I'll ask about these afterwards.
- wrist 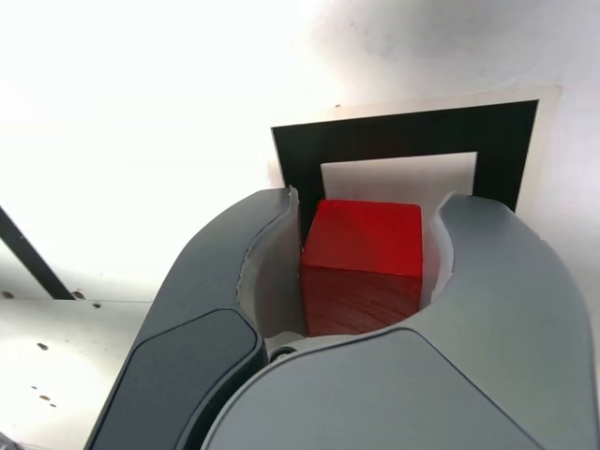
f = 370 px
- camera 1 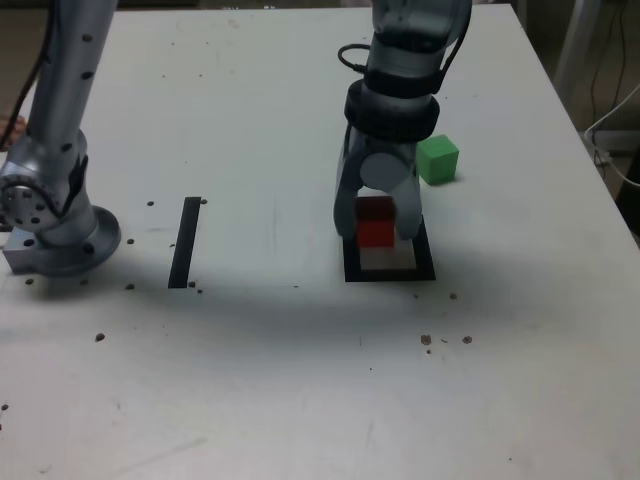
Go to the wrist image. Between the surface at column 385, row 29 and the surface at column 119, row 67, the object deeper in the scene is the surface at column 119, row 67.
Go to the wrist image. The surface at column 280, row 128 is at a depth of 149 mm.
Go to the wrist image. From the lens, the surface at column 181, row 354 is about 67 mm away.
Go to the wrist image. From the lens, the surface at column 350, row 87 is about 134 mm away.
